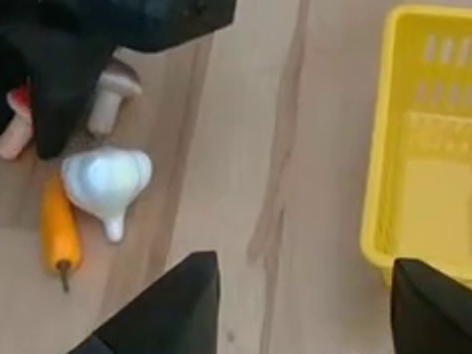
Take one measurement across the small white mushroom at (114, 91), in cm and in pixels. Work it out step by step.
Actual size ≈ 3.5 cm
Endpoints: (87, 128), (131, 68)
Size in the image = √((131 − 87)² + (128 − 68)²) = 74 px
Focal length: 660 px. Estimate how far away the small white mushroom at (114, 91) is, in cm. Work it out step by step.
Distance from the camera = focal length × actual size / size in the image = 660 × 3.5 / 74 = 31.2 cm
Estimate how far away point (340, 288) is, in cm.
26.6
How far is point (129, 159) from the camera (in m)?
0.271
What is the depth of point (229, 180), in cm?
29.6
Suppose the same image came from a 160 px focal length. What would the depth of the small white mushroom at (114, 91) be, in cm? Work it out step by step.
Distance from the camera = focal length × actual size / size in the image = 160 × 3.5 / 74 = 7.6 cm
